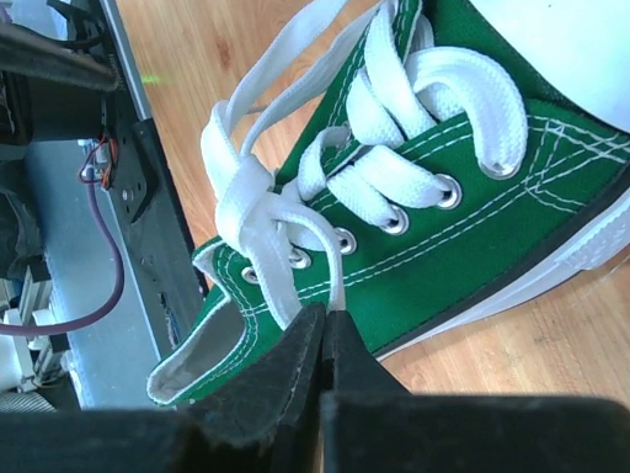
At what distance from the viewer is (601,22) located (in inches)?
3.83

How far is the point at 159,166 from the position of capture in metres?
0.400

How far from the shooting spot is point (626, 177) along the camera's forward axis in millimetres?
108

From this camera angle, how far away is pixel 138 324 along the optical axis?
49.5cm

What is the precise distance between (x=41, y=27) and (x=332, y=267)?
23.25 inches

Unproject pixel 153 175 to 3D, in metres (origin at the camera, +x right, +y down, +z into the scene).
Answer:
(-0.120, -0.045, 0.404)

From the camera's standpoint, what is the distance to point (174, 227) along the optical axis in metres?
0.394

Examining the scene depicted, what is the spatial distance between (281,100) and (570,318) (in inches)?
4.27

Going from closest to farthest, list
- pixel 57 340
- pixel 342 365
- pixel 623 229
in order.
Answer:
1. pixel 342 365
2. pixel 623 229
3. pixel 57 340

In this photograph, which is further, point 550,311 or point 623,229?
point 550,311

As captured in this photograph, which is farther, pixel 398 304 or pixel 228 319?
pixel 228 319

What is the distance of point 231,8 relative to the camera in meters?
0.280

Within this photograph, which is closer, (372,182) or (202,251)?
(372,182)

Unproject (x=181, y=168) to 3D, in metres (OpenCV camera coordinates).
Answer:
(-0.090, -0.046, 0.366)

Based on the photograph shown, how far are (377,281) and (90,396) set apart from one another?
69.1 centimetres

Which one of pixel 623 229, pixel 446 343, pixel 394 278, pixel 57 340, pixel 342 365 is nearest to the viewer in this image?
pixel 342 365

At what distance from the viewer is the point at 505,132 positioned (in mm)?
111

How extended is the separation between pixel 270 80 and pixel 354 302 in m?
0.071

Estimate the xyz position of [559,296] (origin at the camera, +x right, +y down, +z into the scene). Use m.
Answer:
(0.074, 0.018, 0.155)

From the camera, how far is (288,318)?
14.5cm

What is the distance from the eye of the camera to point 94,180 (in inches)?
18.85

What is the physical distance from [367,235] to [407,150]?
0.028 m

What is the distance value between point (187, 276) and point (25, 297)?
25.20 inches
